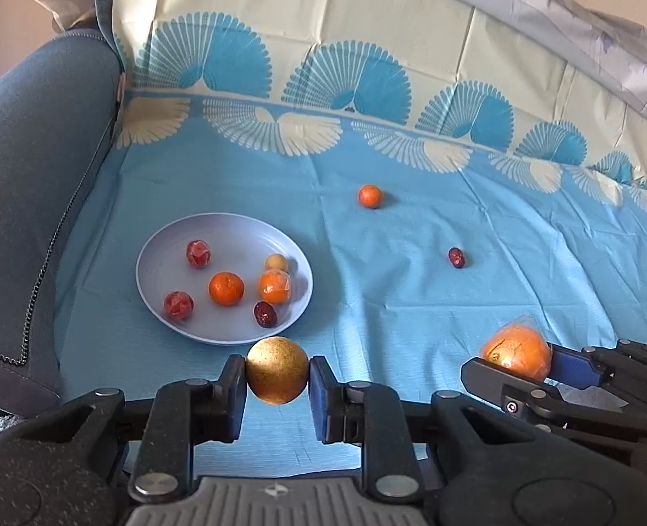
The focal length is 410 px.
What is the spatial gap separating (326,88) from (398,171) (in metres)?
0.22

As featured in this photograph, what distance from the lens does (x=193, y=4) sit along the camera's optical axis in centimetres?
60.7

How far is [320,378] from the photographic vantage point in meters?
0.12

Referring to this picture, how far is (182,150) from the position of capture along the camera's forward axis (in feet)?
2.08

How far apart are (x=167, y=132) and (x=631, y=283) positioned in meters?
0.97

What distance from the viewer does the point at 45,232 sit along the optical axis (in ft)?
1.21

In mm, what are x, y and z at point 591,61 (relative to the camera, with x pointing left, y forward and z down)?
(-719, 809, -519)

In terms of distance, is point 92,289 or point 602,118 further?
point 602,118

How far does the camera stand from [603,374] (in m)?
0.17

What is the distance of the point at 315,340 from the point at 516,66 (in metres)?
0.81

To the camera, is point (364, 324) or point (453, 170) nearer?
point (364, 324)

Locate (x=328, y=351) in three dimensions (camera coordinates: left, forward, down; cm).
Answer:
(-0.6, 43.3, 9.5)

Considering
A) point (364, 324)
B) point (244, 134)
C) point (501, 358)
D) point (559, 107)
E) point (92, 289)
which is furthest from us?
point (559, 107)

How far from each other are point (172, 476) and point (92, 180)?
587 millimetres

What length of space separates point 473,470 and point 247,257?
447 mm

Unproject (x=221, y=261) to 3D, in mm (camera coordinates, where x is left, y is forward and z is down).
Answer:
(121, 478, -1)

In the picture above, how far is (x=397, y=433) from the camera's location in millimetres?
80

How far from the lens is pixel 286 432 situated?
0.36 metres

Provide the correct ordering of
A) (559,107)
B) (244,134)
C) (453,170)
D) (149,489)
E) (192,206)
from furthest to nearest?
1. (559,107)
2. (453,170)
3. (244,134)
4. (192,206)
5. (149,489)

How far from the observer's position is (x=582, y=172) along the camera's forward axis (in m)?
0.97

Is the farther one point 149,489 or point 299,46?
point 299,46

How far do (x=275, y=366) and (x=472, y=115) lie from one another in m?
0.90

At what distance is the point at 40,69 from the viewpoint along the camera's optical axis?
44.8 centimetres
